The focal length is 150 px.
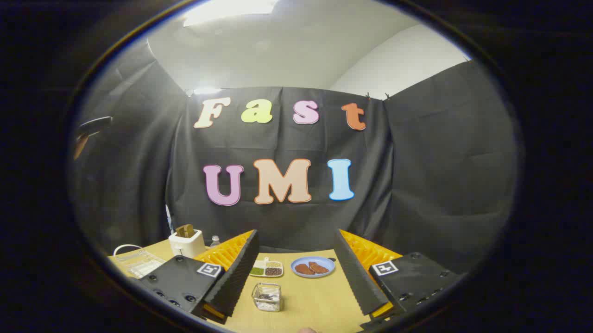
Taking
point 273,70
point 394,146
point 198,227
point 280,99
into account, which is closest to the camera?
point 198,227

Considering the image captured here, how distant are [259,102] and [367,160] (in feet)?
3.112

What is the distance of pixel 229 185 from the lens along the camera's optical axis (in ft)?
2.981

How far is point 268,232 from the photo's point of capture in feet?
2.834

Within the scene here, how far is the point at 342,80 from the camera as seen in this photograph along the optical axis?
5.924 ft

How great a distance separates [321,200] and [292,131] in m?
0.558

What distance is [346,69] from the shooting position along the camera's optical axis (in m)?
1.658

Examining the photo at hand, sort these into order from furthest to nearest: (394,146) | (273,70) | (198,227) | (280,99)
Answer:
(273,70) → (280,99) → (394,146) → (198,227)

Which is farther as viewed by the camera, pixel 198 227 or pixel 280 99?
pixel 280 99

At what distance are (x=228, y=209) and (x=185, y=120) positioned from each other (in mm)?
930

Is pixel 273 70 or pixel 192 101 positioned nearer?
pixel 192 101

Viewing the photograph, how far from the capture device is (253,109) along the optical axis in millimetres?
1031

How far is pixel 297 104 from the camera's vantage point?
1059 millimetres

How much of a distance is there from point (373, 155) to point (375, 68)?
126.0cm

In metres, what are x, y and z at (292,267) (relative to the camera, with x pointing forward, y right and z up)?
(0.554, -0.031, -0.486)

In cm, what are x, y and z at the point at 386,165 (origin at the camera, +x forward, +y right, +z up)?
(95.5, 61.6, 6.0)

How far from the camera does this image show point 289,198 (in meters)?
0.908

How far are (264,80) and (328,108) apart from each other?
1465 millimetres

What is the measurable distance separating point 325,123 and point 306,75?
4.886 feet

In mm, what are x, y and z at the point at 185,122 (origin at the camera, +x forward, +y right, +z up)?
(925, -950, 481)

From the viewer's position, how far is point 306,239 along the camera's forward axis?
33.38 inches

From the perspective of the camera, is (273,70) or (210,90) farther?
(273,70)

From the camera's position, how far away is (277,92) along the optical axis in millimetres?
1083
